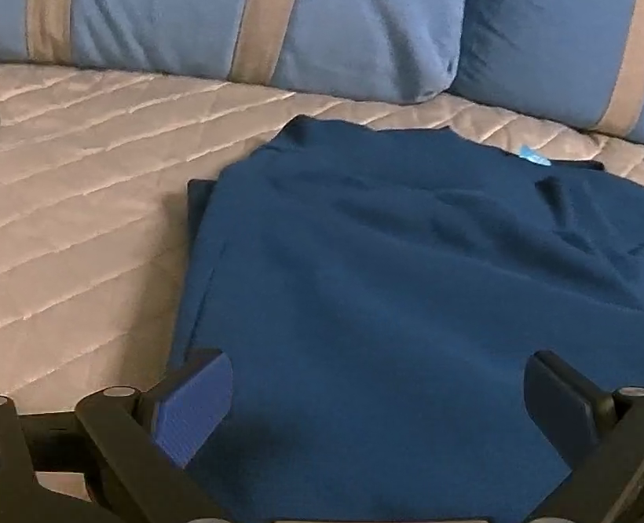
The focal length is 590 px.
**camera to the point at (113,316) distance pls**
It's 30.2 centimeters away.

**How far off is the point at (632,278) from whoever took this picture?**
Close to 36.1 centimeters.

**So is the point at (122,418) further from the camera than 4 centimeters, would you say? Return a boolean.**
true

**Compared to the point at (357,221), how much farther from the lens is the point at (510,193)?**
7.3 centimeters farther.

**From the camera's point of view, is the point at (342,261) or the point at (622,487) farther away?**
The point at (342,261) sits farther back.

